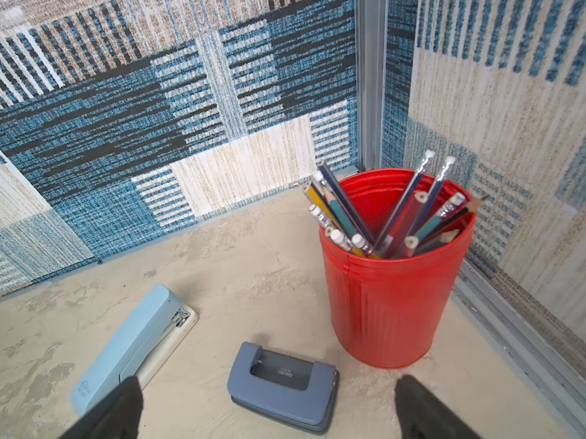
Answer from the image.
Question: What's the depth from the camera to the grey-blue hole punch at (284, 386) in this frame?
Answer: About 27.6 cm.

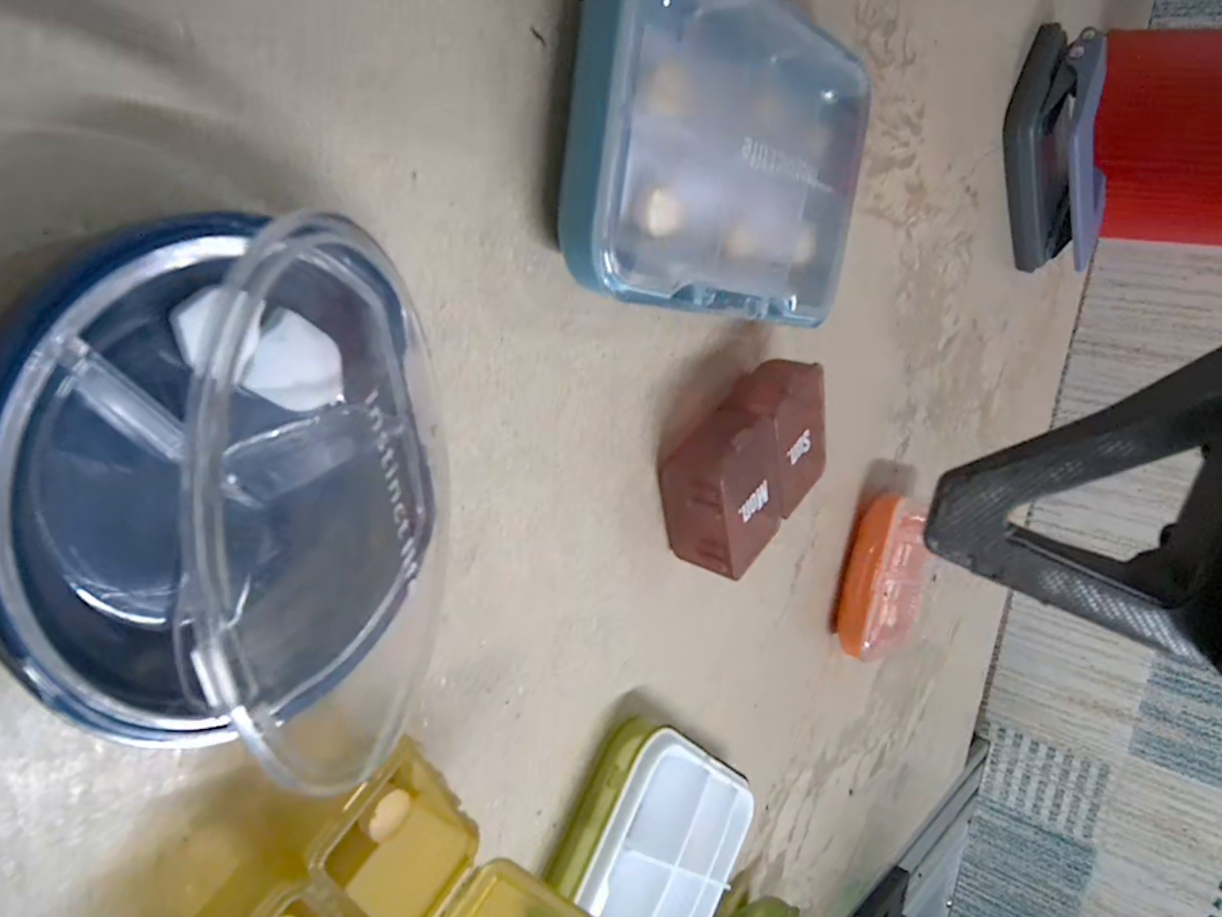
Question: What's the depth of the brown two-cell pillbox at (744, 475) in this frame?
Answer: About 24.2 cm.

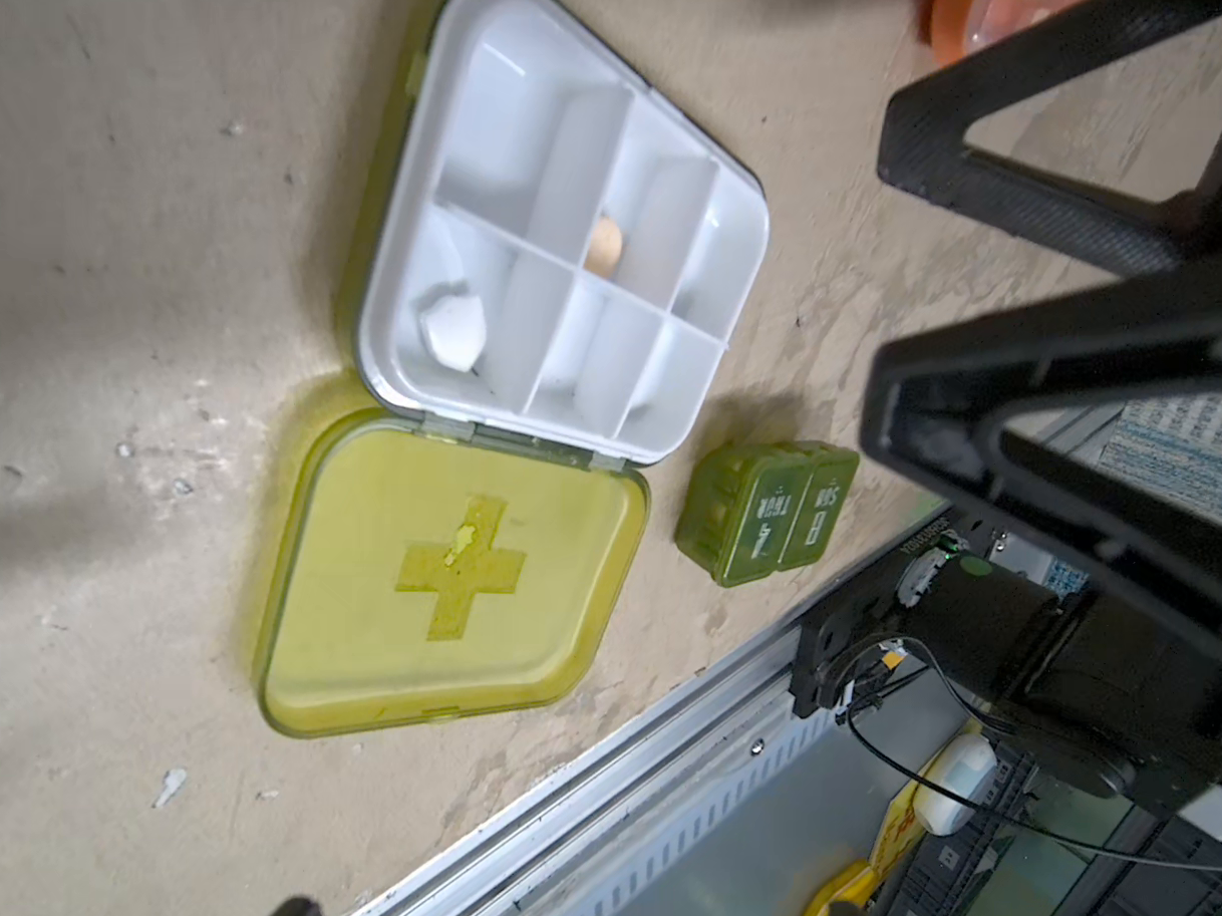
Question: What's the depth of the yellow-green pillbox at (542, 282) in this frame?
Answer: About 13.1 cm.

